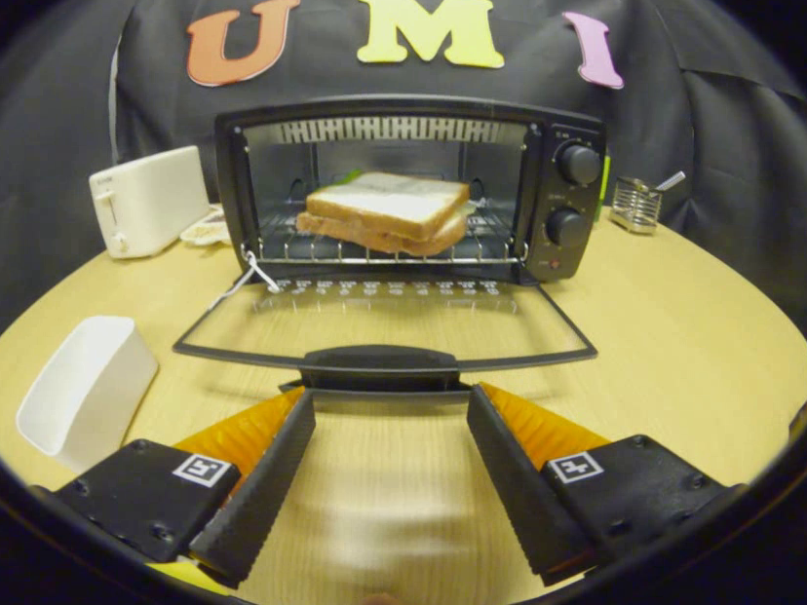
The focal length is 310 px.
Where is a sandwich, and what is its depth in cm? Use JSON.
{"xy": [389, 211], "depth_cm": 25.3}
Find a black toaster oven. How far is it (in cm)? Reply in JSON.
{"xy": [527, 153], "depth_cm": 22.6}
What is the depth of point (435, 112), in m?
0.209
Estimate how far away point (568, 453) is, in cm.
7.2
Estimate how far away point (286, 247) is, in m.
0.301
